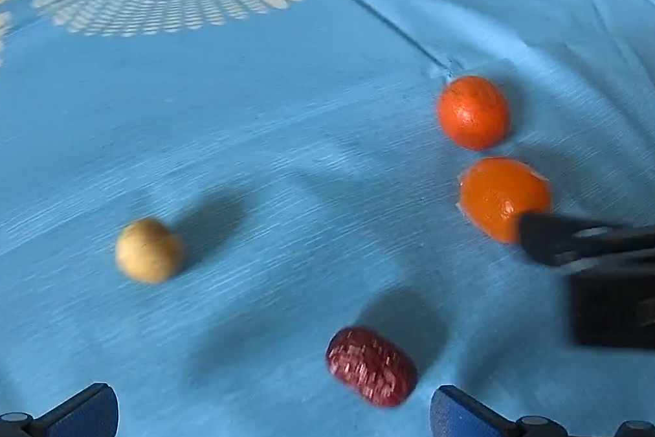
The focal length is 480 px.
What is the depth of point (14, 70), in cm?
27.4
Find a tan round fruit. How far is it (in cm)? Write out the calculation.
Location: (149, 251)
Endpoints: (119, 269), (176, 235)
Apparent span = sqrt((176 - 119)^2 + (269 - 235)^2) = 66 px
Actual span: about 2.6 cm
Depth = focal length * actual span / apparent span = 480 * 2.6 / 66 = 18.9 cm
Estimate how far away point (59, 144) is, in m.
0.232
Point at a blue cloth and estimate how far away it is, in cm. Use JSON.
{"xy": [259, 131], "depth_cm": 22.3}
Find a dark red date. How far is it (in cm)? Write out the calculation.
Location: (370, 366)
Endpoints: (333, 338), (410, 394)
Apparent span = sqrt((410 - 333)^2 + (394 - 338)^2) = 95 px
Actual span: about 3.2 cm
Depth = focal length * actual span / apparent span = 480 * 3.2 / 95 = 16.2 cm
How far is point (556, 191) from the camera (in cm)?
19.5
